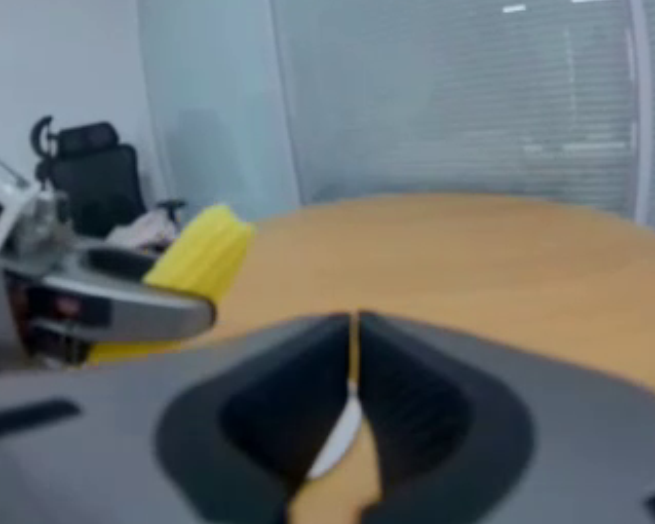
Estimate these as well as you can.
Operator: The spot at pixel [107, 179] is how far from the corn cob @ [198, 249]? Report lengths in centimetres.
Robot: ~175.5 cm
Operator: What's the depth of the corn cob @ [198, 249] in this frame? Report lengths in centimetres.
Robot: ~19.9 cm
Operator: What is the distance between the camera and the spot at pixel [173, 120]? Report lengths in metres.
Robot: ~1.436 m
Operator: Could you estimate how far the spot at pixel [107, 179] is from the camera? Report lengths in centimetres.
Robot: ~148.7 cm
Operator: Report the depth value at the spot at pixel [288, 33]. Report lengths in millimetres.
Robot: ~836 mm
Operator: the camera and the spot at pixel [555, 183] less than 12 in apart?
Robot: no
